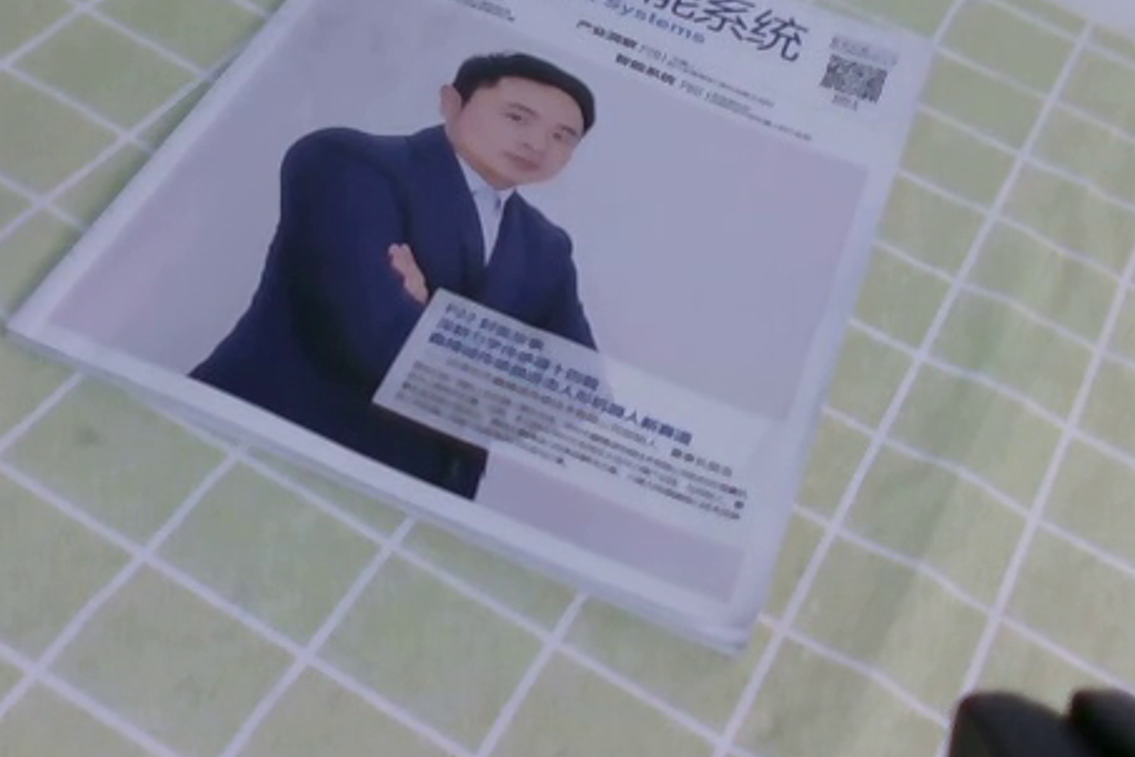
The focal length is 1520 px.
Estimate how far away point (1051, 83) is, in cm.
56.9
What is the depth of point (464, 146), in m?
0.491
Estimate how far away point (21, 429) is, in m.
0.396
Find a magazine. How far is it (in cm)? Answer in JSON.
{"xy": [502, 239], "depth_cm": 46.8}
